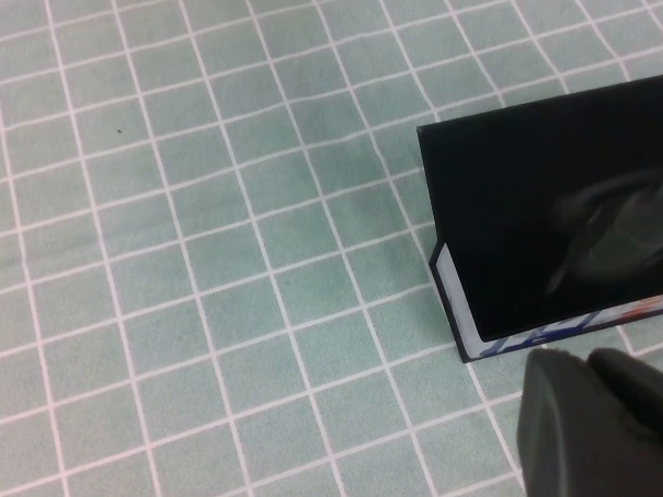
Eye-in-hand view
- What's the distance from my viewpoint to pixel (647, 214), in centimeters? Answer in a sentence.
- Its depth is about 37.9 centimeters.
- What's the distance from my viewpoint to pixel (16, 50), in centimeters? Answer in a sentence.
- Its depth is about 49.6 centimeters.
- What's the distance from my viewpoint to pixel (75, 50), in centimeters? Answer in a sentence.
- Its depth is about 49.6 centimeters.
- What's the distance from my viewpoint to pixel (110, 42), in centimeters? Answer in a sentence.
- Its depth is about 50.0 centimeters.
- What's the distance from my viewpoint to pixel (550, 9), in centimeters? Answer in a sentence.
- Its depth is about 51.4 centimeters.
